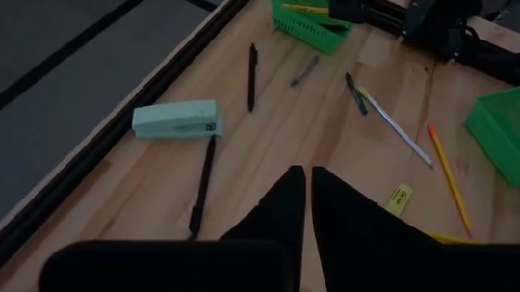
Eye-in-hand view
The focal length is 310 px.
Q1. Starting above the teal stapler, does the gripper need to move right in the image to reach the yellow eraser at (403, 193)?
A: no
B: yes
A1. B

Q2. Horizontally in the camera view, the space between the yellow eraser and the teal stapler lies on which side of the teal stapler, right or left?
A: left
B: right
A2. B

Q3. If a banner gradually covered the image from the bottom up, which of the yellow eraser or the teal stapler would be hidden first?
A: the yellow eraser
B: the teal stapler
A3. A

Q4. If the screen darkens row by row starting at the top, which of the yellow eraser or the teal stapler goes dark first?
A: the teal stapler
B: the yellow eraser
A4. A

